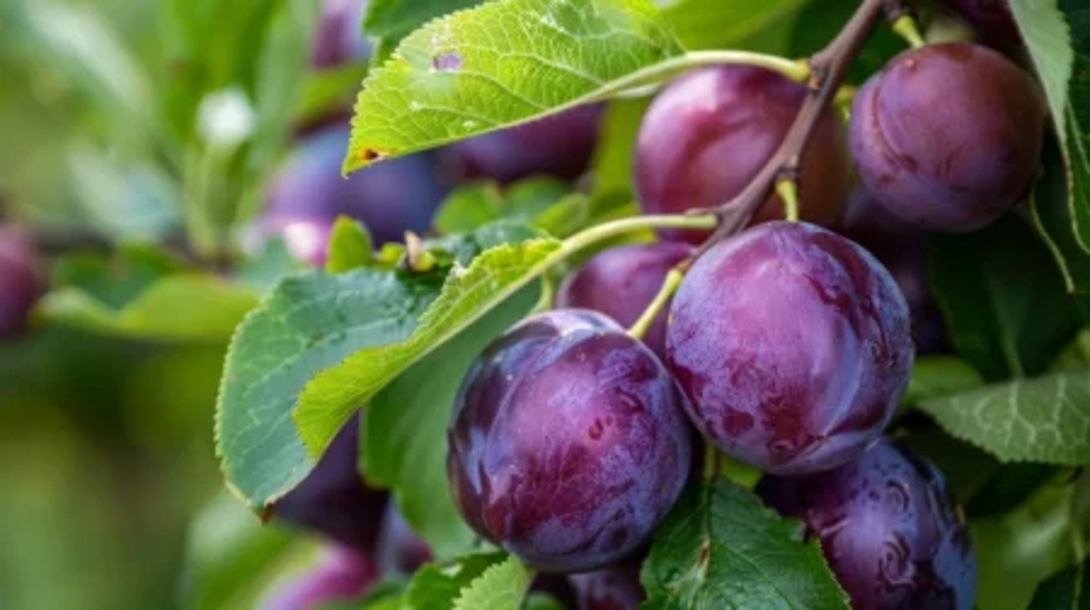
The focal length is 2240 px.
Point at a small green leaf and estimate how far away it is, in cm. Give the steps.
Pixel: (422, 340)
Opposite edges: (299, 429), (555, 240)
Size in the image = √((555 - 299)² + (429 - 240)²) = 318 px
Real size ≈ 5.4 cm
Depth = focal length × real size / size in the image = 2240 × 5.4 / 318 = 38.0 cm
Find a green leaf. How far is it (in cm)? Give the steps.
Pixel: (425, 429)
Opposite edges: (403, 514), (524, 289)
Size in the image = √((524 - 403)² + (514 - 289)²) = 255 px
Real size ≈ 5.0 cm
Depth = focal length × real size / size in the image = 2240 × 5.0 / 255 = 43.9 cm
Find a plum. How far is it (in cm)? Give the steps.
Pixel: (568, 441)
Opposite edges: (558, 570), (577, 311)
Size in the image = √((577 - 558)² + (570 - 311)²) = 260 px
Real size ≈ 4.3 cm
Depth = focal length × real size / size in the image = 2240 × 4.3 / 260 = 37.0 cm
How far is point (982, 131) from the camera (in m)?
0.378
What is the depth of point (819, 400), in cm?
35.5
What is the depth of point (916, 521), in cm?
37.7
